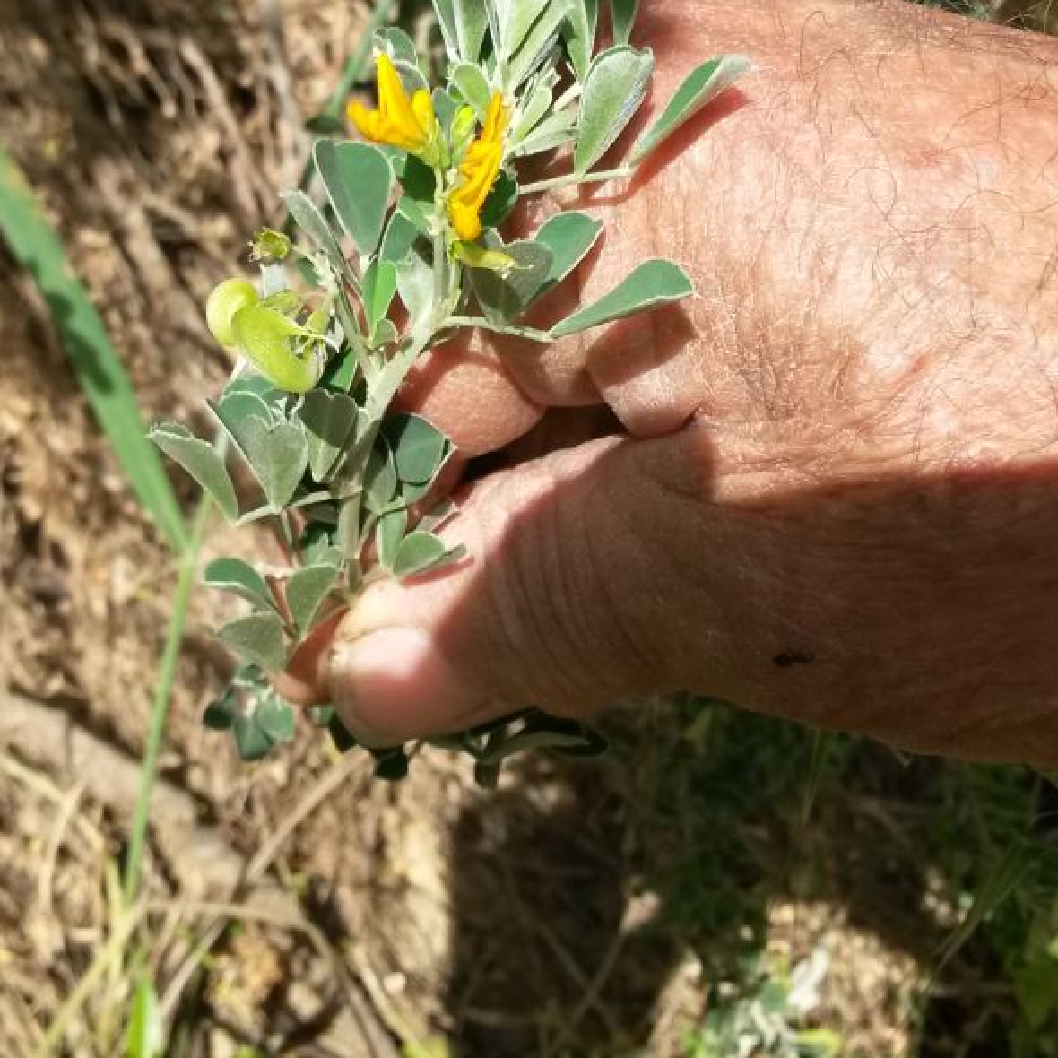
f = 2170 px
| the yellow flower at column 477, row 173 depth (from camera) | 311 mm |
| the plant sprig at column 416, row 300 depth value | 334 mm |
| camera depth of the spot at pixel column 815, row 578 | 324 mm |
